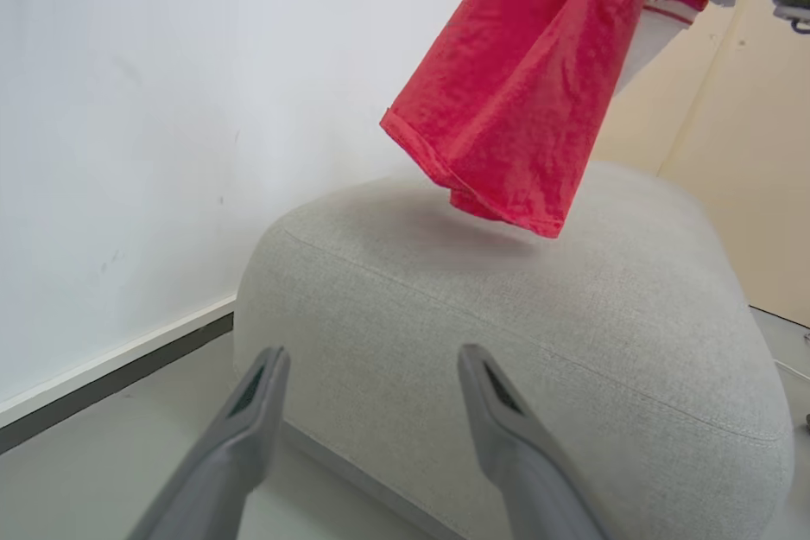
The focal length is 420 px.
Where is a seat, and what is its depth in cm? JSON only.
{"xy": [502, 340], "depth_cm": 36.2}
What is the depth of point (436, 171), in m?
0.36
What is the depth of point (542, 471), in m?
0.07
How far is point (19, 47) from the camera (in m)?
0.38
